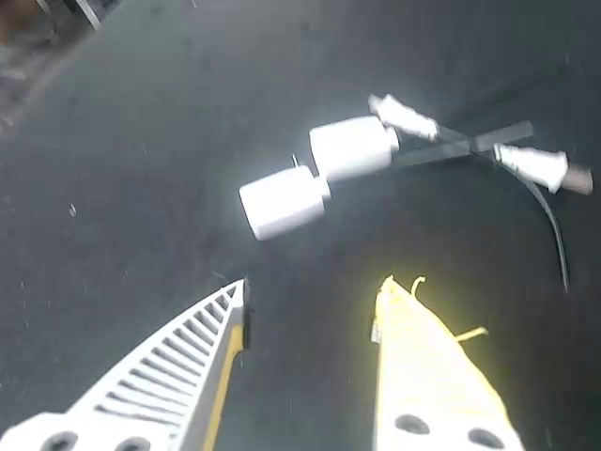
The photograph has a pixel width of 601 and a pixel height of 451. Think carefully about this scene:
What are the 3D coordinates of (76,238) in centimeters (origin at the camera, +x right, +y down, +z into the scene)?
(-15.6, 1.4, 31.4)

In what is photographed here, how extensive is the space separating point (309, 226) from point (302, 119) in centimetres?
8.6

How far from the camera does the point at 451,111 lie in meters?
0.278

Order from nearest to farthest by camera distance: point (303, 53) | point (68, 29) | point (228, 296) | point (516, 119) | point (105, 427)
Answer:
point (105, 427), point (228, 296), point (516, 119), point (303, 53), point (68, 29)

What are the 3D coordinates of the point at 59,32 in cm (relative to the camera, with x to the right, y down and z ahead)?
(-81.4, -65.7, 151.5)

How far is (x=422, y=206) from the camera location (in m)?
0.255

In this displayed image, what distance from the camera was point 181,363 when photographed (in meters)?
0.093

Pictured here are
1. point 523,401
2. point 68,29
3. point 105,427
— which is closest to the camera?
point 105,427

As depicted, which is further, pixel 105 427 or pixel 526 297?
pixel 526 297

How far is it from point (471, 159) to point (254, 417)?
0.194 metres

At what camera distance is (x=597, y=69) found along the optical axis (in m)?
0.266

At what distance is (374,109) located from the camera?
285 mm

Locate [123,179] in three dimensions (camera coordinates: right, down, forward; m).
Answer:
(-0.127, -0.029, 0.326)

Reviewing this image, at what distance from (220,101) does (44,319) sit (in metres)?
0.201

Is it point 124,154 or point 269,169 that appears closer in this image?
point 269,169

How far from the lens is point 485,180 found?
252mm

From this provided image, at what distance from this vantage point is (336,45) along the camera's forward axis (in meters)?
0.335

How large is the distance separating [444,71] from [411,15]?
0.066 meters

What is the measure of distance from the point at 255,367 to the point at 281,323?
28mm

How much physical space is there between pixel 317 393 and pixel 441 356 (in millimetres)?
147

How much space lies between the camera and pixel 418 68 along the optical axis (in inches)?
11.96

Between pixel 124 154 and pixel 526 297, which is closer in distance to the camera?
pixel 526 297

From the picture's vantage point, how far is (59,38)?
4.922 feet
